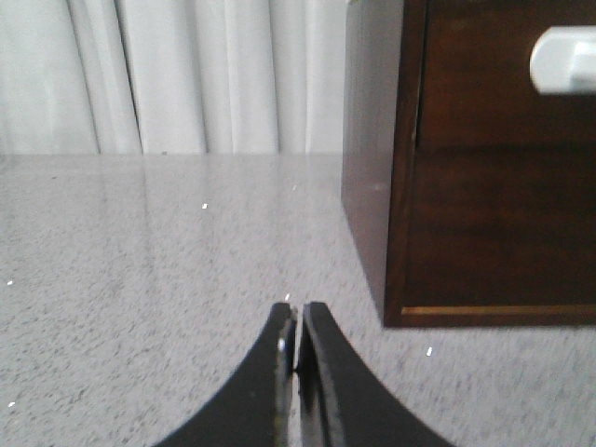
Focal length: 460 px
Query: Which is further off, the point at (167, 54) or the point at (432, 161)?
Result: point at (167, 54)
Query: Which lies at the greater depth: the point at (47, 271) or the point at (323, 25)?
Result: point at (323, 25)
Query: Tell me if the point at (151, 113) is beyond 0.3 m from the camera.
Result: yes
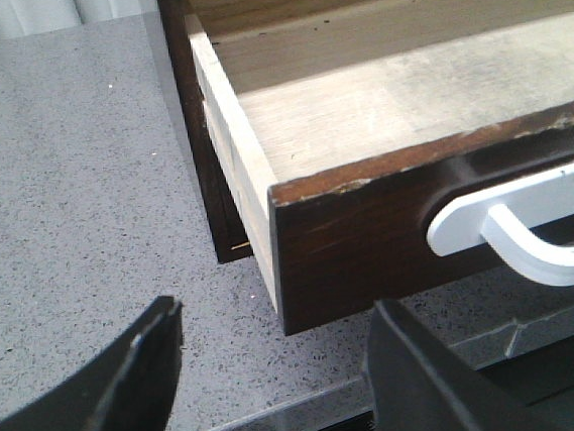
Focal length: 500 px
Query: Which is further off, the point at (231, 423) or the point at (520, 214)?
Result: point at (231, 423)
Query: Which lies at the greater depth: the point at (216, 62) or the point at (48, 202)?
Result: point at (48, 202)
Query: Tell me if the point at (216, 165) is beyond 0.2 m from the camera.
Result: yes
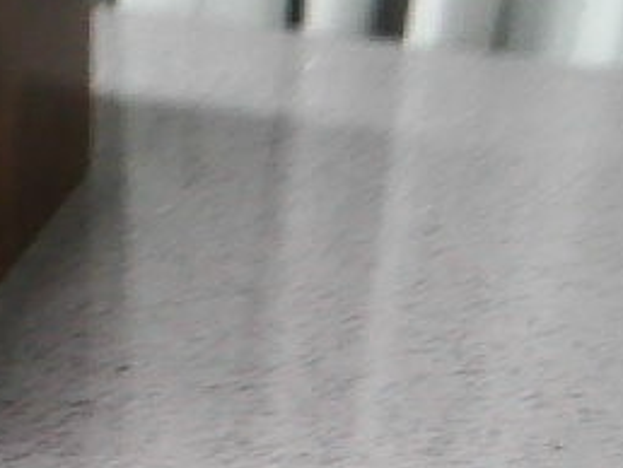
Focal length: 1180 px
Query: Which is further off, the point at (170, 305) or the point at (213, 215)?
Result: point at (213, 215)
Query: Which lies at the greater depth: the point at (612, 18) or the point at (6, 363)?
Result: point at (612, 18)
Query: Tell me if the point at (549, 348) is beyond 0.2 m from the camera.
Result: yes
